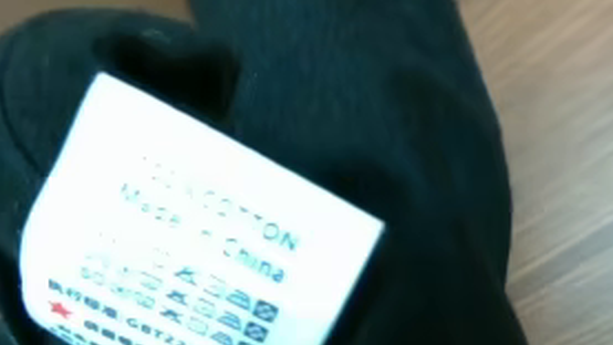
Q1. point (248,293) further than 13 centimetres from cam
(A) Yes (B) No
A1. B

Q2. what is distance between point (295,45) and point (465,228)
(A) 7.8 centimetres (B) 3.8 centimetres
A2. B

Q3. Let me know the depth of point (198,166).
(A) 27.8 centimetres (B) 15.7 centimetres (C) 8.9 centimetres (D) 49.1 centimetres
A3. C

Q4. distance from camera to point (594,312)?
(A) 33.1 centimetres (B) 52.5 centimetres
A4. A

